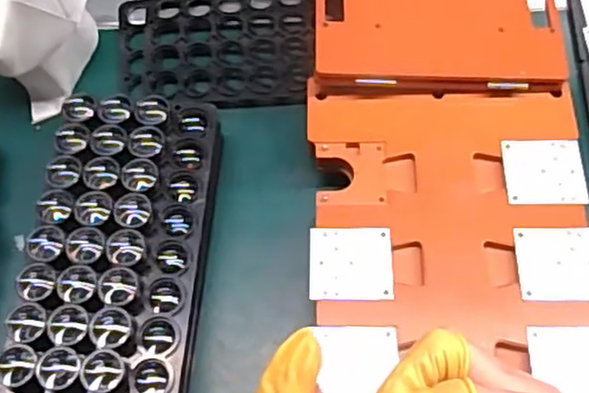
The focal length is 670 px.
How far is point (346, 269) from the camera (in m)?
0.390
